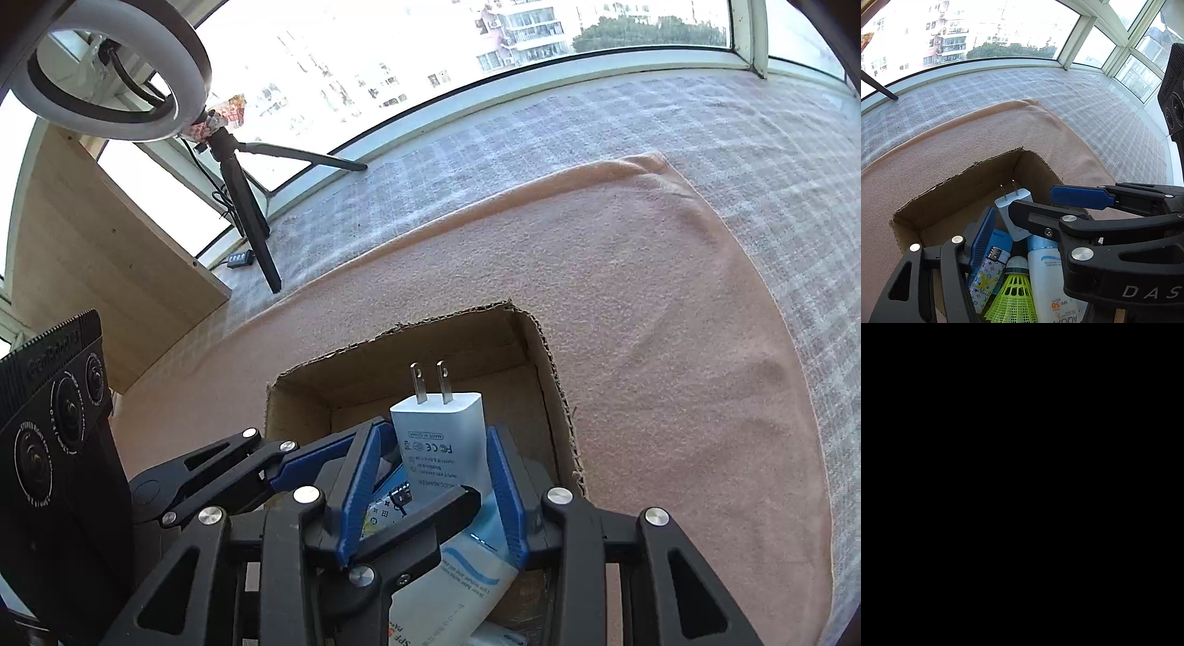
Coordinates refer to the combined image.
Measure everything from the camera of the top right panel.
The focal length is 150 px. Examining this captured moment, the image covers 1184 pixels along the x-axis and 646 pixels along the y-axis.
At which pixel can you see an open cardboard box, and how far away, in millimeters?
(970, 193), 174 millimeters

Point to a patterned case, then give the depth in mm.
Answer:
(985, 281), 123 mm

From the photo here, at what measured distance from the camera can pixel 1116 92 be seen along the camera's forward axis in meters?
0.823

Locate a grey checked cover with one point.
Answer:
(1004, 91)

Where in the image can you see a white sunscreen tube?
(1046, 281)

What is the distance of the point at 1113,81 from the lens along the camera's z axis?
1.105m

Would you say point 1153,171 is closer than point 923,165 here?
No

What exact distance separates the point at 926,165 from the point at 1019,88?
1.078 ft

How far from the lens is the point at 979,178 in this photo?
16.6 cm

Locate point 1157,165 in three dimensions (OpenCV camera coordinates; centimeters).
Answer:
(56.3, 1.1, 46.2)

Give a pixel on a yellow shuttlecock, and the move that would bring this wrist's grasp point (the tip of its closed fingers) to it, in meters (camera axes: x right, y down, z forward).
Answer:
(1014, 295), offset (-0.016, 0.094, -0.018)

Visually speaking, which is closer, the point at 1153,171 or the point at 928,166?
the point at 928,166

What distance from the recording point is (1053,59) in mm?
655

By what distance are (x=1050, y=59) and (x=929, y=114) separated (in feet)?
2.138

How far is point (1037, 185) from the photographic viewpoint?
19.5 centimetres

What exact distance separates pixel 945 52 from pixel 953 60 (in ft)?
0.148

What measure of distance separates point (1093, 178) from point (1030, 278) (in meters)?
0.225

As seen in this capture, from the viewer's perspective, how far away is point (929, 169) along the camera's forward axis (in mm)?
202

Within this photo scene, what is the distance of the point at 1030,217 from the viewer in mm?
92

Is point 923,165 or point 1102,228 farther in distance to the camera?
point 923,165

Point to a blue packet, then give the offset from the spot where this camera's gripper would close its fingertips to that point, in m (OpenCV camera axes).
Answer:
(1002, 238), offset (-0.031, 0.052, 0.039)

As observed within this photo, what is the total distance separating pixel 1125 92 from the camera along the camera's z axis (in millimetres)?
1043

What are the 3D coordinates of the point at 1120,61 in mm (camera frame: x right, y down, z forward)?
(903, -956, 997)
